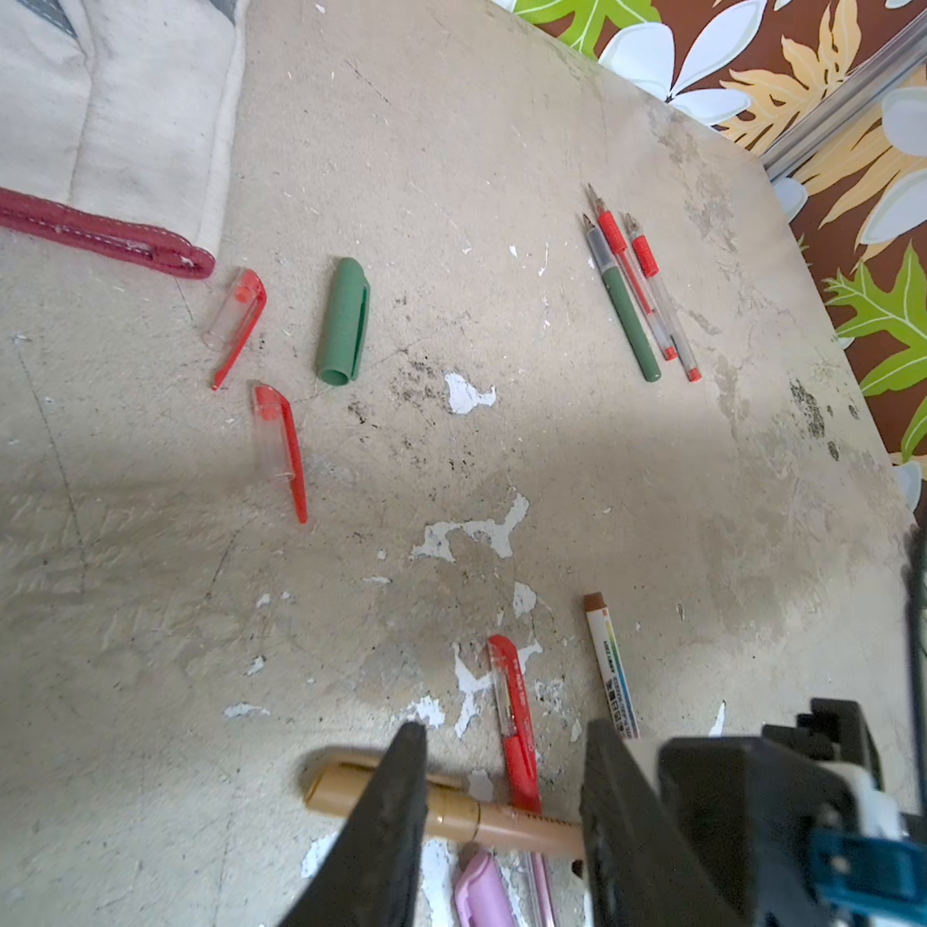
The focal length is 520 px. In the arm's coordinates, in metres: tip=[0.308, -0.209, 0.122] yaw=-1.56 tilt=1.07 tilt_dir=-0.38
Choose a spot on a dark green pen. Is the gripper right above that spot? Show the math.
Dark green pen: at (604, 259)
Going straight down, the gripper lands at: (324, 750)
Gap right in the image ~ 0.146 m
Gap up in the image ~ 0.285 m
Image right, in the arm's axes = (cos(yaw), sin(yaw)) = (cos(-1.56), sin(-1.56)) = (0.011, -1.000)
Image up, in the arm's axes = (-sin(yaw), cos(yaw)) = (1.000, 0.011)
Move = gap right * image right + gap up * image up = 0.146 * (0.011, -1.000) + 0.285 * (1.000, 0.011) = (0.287, -0.143) m
Target = tip + move = (0.308, -0.209) + (0.287, -0.143) = (0.595, -0.352) m
Distance to move = sqrt(0.287**2 + (-0.143)**2) = 0.321 m
Lined up (within 0.02 m)? 0.321 >= 0.02, so no
